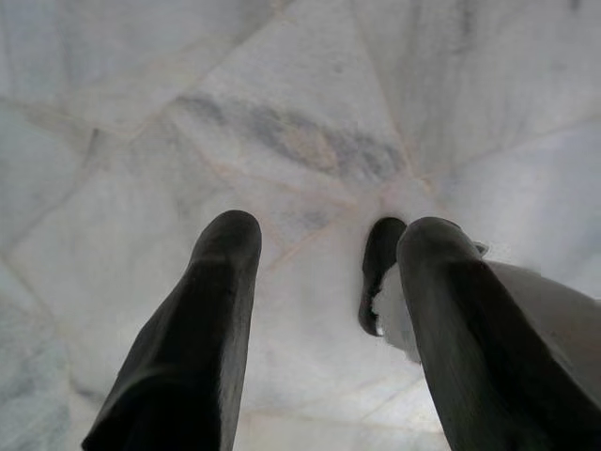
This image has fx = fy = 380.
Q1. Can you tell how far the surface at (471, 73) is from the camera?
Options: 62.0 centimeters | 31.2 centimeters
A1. 62.0 centimeters

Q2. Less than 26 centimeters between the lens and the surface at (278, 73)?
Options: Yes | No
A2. No

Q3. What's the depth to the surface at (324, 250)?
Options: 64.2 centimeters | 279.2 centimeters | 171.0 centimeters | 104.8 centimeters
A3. 64.2 centimeters

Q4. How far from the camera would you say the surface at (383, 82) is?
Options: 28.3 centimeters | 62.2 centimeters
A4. 62.2 centimeters

